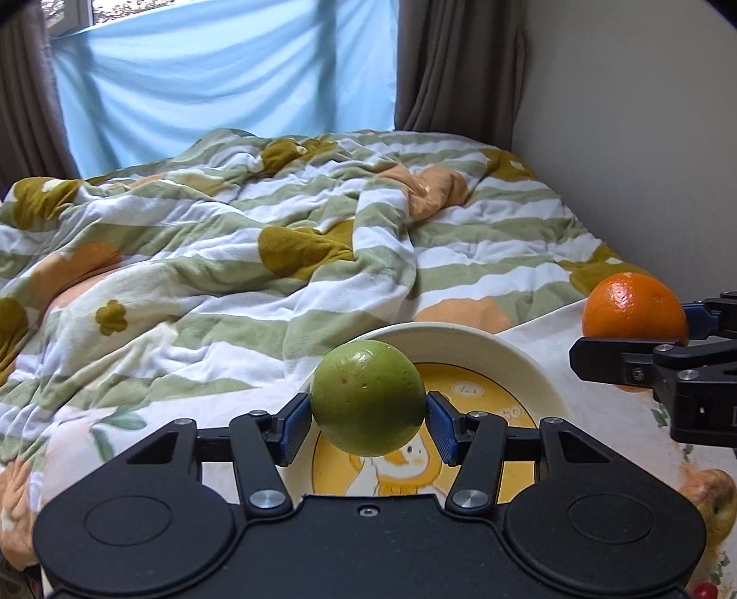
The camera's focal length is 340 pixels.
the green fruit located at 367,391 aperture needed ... 4.5 cm
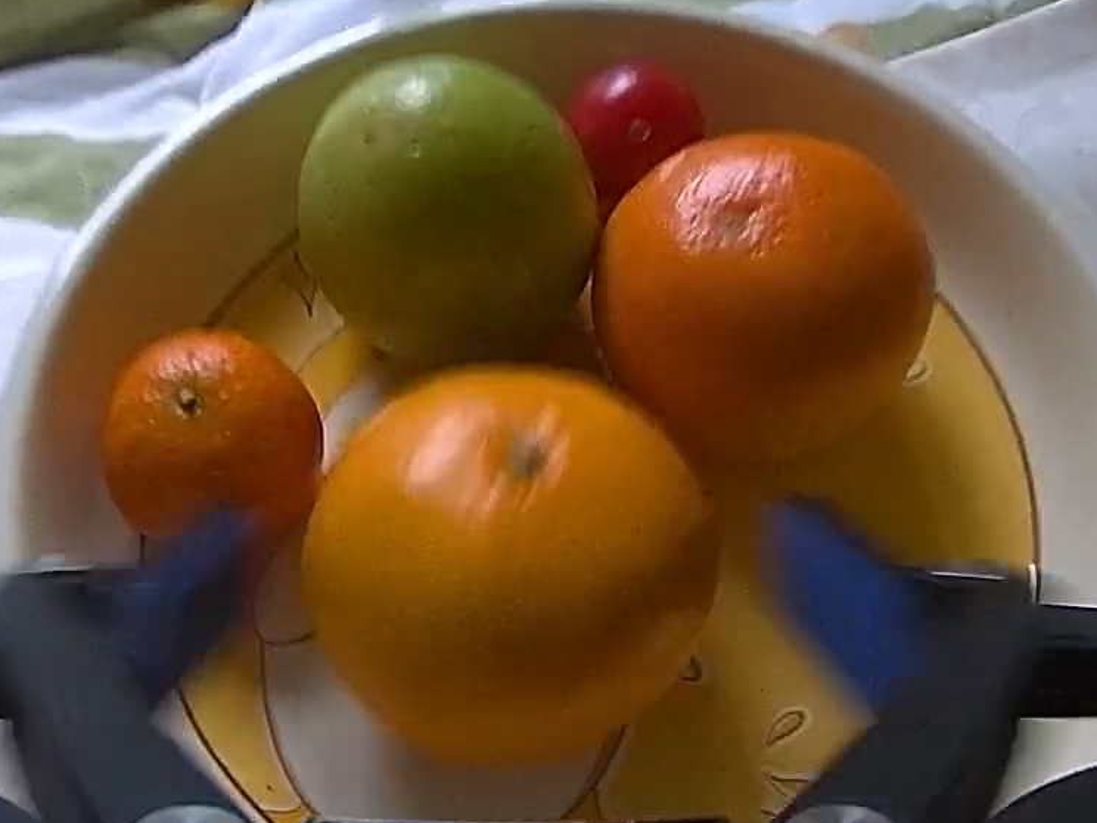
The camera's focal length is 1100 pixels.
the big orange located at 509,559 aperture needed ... 5.4 cm
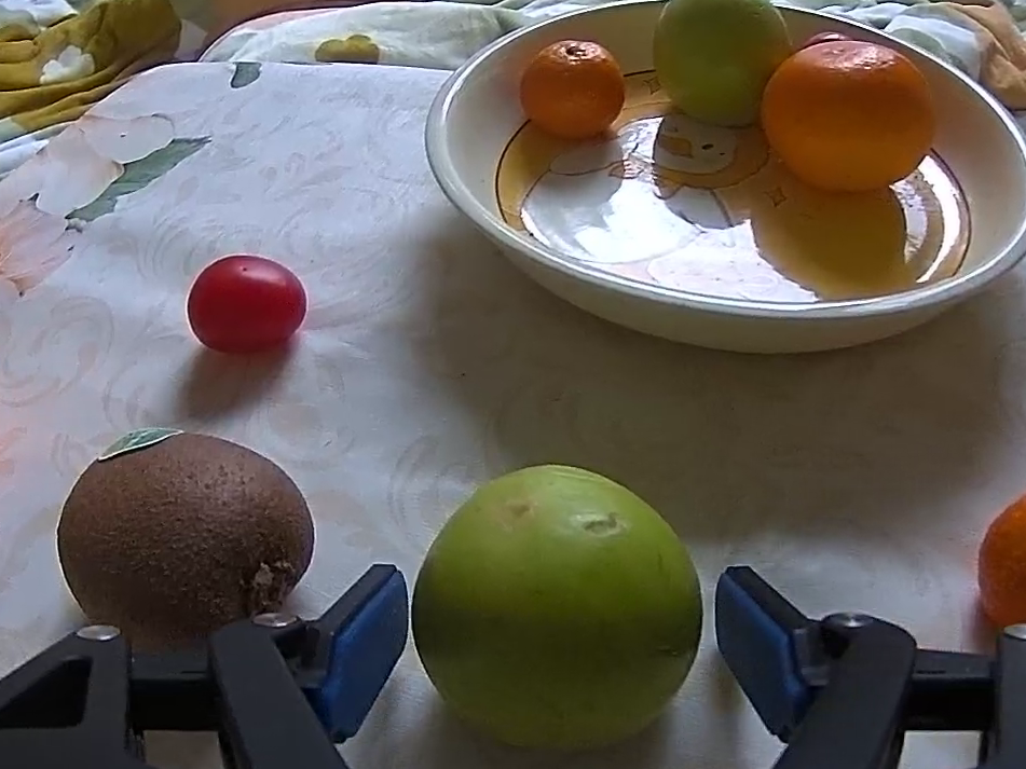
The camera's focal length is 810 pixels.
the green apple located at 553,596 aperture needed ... 4.4 cm
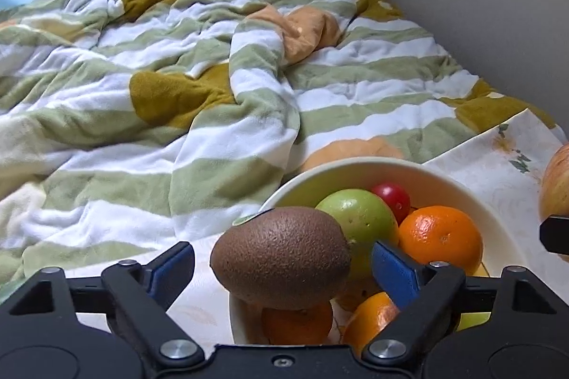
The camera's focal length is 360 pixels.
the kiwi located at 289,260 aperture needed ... 5.7 cm
